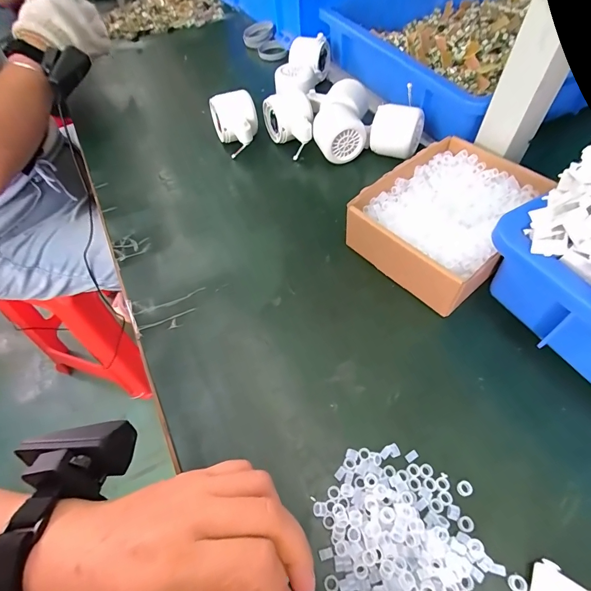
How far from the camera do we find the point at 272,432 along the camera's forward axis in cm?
27.5

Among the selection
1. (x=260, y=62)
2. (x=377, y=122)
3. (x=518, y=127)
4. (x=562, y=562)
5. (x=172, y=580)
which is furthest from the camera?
(x=260, y=62)

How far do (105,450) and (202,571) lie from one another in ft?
0.36

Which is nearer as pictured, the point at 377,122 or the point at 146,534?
the point at 146,534

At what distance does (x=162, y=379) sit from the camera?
296mm

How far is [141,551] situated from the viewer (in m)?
0.17

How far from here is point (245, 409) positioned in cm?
28.6

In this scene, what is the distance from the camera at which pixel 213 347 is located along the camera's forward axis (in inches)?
12.57

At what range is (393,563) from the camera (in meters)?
0.22

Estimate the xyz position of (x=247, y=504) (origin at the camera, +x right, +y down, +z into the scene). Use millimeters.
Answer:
(-25, 108, 185)

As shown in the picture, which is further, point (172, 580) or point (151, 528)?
point (151, 528)

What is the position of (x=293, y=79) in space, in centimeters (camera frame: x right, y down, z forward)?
(-0.3, -31.0, 51.2)

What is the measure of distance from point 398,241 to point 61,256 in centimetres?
58.4

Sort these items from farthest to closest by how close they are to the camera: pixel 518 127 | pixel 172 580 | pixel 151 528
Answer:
pixel 518 127
pixel 151 528
pixel 172 580

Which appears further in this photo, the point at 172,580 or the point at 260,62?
the point at 260,62

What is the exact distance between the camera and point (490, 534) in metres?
0.23

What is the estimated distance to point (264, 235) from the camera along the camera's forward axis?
41.9 cm

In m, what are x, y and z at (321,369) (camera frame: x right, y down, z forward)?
(0.022, 0.063, 0.303)

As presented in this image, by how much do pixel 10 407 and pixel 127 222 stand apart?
52.22 inches

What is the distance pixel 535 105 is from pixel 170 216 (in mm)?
391

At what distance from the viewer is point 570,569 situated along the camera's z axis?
21.8 cm

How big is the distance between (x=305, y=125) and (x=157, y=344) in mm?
324

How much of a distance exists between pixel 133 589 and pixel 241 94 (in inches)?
19.68
